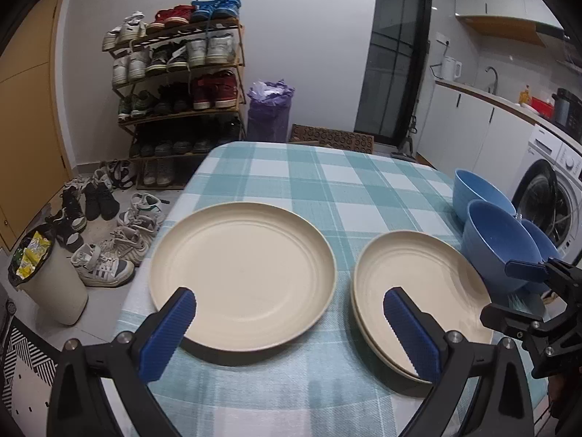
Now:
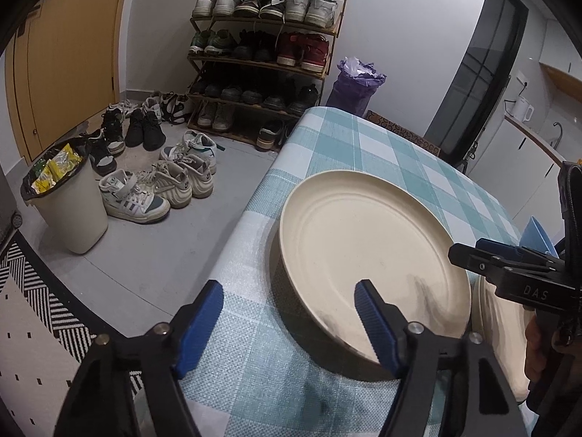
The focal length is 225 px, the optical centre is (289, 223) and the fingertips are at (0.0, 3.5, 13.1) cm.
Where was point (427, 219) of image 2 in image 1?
[297, 222]
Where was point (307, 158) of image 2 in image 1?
[193, 203]
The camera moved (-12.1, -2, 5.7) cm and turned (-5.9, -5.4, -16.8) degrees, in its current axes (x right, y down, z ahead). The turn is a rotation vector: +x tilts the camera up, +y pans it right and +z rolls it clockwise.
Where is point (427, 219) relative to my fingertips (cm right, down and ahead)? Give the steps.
Match in image 1: (297, 222)
Lens distortion: too large to triangulate
Depth ≈ 22.3 cm
Right of the camera ≈ 15.8 cm
Down from the camera ≈ -0.4 cm
Offset = (right, down, depth) - fingertips = (15.8, -0.4, 22.3) - (0.0, 3.5, 13.1) = (15.8, -3.9, 9.2) cm
Would closing now pinch that exact spot? no
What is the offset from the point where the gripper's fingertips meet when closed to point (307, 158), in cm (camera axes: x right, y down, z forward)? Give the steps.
Match in image 1: (193, 203)
Lens distortion: too large to triangulate
Depth ≈ 27.9 cm
Right of the camera ≈ 2.3 cm
Down from the camera ≈ -8.3 cm
Offset = (right, down, depth) - fingertips = (2.3, -8.3, 27.9) - (0.0, 3.5, 13.1) = (2.3, -11.8, 14.8) cm
Would closing now pinch that exact spot? no
